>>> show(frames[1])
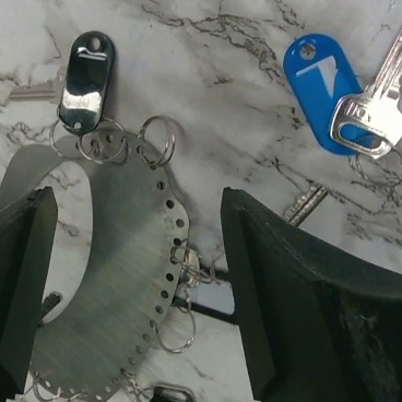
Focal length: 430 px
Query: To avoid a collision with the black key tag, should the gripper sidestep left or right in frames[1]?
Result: right
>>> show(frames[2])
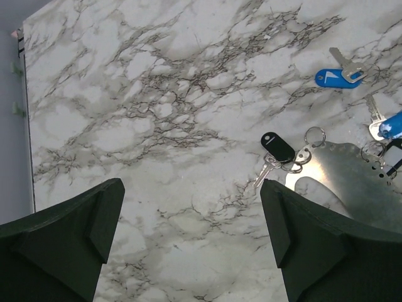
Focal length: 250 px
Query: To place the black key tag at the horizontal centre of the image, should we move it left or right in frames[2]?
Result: left
